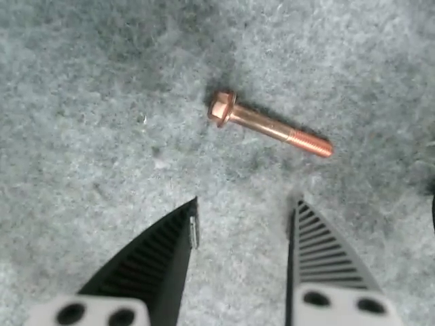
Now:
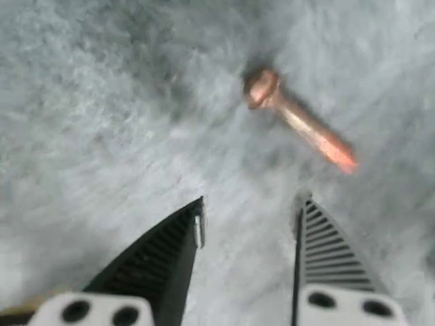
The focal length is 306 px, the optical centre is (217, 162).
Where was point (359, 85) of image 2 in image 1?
[311, 80]
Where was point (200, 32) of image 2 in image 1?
[157, 75]
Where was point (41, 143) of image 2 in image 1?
[50, 204]
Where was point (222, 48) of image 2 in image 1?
[179, 83]
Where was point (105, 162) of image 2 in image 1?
[107, 206]
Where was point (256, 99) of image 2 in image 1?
[220, 117]
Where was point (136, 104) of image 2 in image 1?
[120, 150]
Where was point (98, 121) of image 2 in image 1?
[92, 172]
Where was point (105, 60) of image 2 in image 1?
[84, 120]
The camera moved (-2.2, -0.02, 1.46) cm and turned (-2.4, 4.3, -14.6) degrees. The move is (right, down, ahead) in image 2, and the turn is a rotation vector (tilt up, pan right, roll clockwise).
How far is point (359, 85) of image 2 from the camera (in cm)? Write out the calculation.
Same point in image 1: (311, 80)
Lens distortion: small
Without the rotation = (311, 80) rotated by (2.4, -4.3, 14.6) degrees = (306, 92)
Disparity in x = 306 − 359 = -53 px
Pixels from centre = 306 − 217 = 89 px
Depth = (focal length × move right − pixels from centre × move ahead) / disparity = (306 × (-2.2) − 89 × 1.46) / (-53) = (-673.2 − 129.94) / (-53) = -803.14 / (-53) = 15.2 cm
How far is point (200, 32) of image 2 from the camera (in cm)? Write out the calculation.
Same point in image 1: (157, 75)
Lens distortion: small
Without the rotation = (157, 75) rotated by (2.4, -4.3, 14.6) degrees = (158, 44)
Disparity in x = 158 − 200 = -42 px
Pixels from centre = 158 − 217 = -59 px
Depth = (focal length × move right − pixels from centre × move ahead) / disparity = (306 × (-2.2) − (-59) × 1.46) / (-42) = (-673.2 − (-86.14)) / (-42) = -587.06 / (-42) = 14.0 cm
